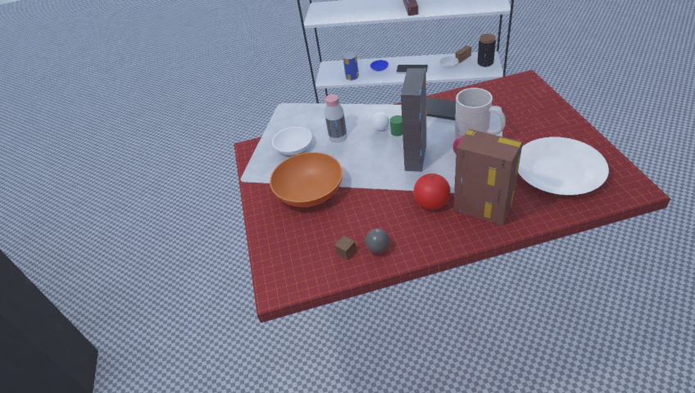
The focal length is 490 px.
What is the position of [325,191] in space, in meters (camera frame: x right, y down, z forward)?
(-0.047, -0.011, 1.054)

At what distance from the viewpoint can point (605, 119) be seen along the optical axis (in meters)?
2.446

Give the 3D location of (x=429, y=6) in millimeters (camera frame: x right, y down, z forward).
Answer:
(357, -834, 2154)

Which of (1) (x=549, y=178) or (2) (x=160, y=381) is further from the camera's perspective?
(2) (x=160, y=381)

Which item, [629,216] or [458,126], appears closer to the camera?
[629,216]

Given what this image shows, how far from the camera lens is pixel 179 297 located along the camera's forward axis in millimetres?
1980

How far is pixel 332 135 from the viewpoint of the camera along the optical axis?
3.816ft

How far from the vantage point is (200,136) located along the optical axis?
2762mm

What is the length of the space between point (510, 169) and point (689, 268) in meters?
1.403

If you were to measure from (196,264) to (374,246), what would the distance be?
4.589 feet

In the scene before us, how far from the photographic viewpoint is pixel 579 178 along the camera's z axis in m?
0.995

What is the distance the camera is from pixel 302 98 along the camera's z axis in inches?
114.60

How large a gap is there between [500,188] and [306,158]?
0.430 metres

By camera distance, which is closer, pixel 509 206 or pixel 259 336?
pixel 509 206

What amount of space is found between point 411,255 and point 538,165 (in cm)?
35.3

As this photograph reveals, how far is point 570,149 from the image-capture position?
41.23 inches

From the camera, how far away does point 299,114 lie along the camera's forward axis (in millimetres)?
1280

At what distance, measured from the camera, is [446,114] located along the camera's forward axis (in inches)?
46.90

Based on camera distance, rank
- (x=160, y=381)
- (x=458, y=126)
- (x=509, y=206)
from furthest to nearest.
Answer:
(x=160, y=381), (x=458, y=126), (x=509, y=206)

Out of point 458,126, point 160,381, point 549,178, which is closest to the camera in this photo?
point 549,178

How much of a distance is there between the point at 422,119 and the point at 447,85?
1939mm

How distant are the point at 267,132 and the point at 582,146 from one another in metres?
0.728

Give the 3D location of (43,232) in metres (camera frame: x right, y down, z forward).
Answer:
(-1.450, 0.174, 2.349)
